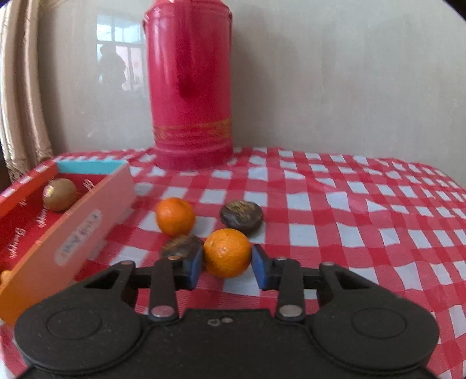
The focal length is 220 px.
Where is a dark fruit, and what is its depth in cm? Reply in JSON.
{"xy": [243, 216], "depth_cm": 21.5}
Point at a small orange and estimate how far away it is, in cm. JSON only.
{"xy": [227, 247], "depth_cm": 13.2}
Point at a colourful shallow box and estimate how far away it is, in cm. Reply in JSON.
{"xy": [46, 246], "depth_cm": 13.1}
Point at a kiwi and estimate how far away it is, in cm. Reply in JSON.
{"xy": [60, 194], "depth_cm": 24.2}
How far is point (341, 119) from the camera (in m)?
0.414
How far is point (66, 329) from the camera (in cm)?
3.9
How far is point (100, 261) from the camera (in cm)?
18.9
